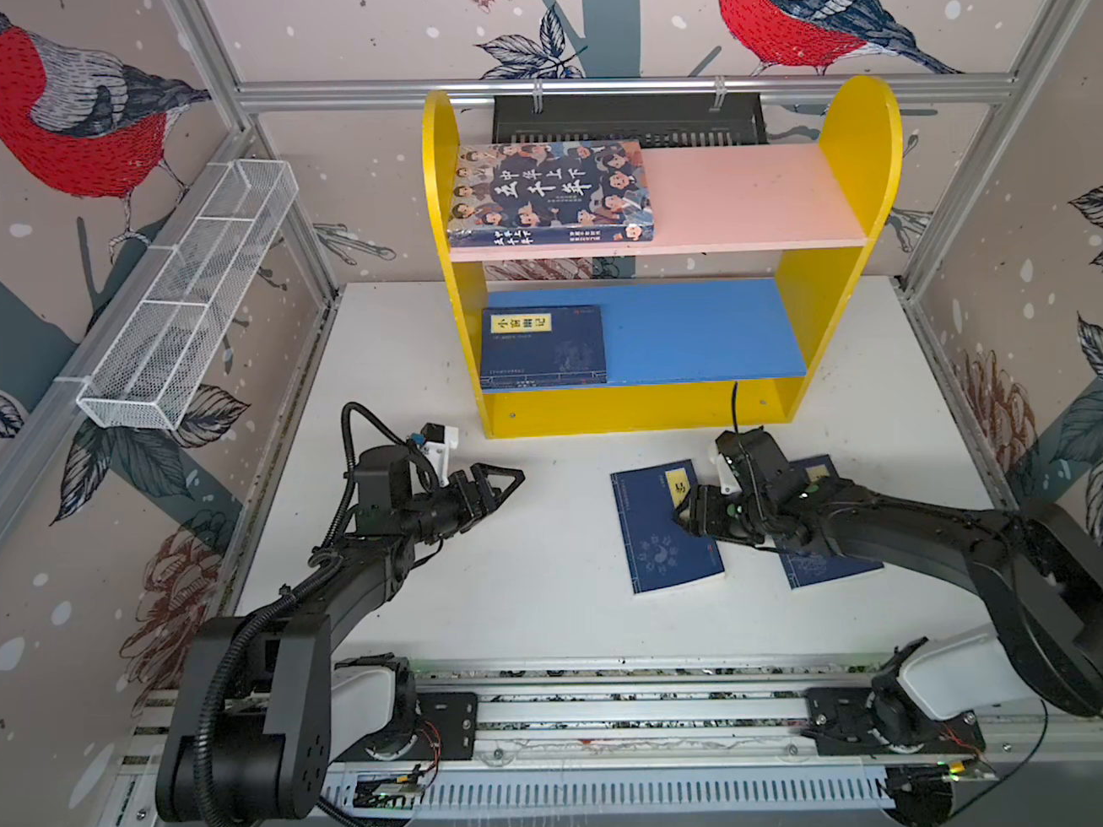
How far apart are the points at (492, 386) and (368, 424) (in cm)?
18.0
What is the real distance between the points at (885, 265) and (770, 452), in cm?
67.1
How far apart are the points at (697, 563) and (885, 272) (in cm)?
75.0
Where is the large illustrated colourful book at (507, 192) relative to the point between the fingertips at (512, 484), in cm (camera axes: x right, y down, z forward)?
1.0, -38.0, -13.4
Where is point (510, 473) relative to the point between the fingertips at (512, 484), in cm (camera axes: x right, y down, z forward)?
0.1, -2.4, -3.8
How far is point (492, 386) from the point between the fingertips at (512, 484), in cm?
14.2
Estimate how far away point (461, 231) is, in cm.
68.5
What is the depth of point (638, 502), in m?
0.927
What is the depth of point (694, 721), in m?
0.758
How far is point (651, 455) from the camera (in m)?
0.984
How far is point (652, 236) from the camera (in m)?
0.707
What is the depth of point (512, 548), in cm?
88.6
